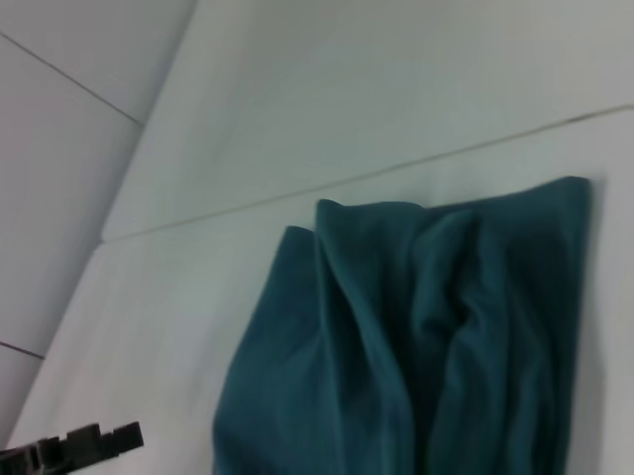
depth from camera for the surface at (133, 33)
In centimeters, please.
About 97.3 cm.
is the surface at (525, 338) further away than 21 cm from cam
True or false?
True.
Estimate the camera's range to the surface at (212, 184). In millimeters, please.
About 687 mm.
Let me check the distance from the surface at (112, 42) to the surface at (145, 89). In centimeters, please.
About 8.5 cm.
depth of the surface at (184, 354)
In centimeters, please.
About 56.7 cm.
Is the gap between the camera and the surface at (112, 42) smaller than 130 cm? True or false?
True.
